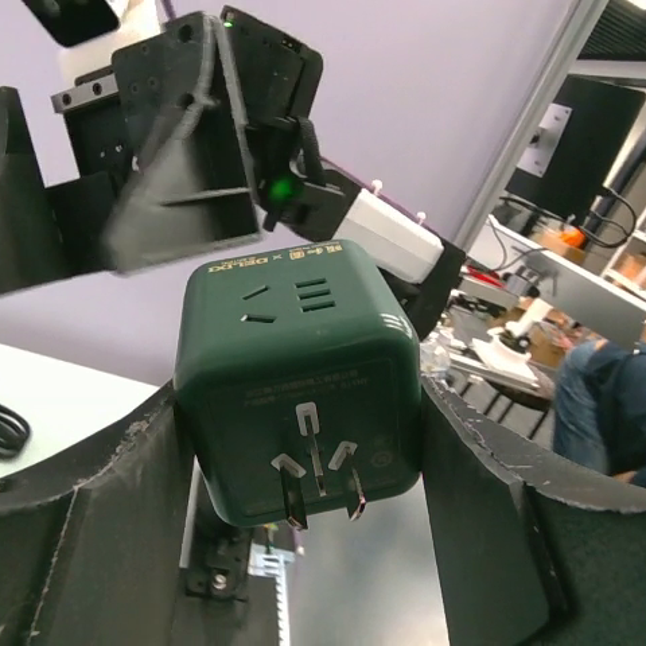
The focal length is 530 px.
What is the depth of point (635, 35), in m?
4.509
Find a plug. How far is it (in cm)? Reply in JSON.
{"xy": [298, 370], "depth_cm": 12.0}
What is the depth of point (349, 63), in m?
0.707
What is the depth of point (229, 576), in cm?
58.6
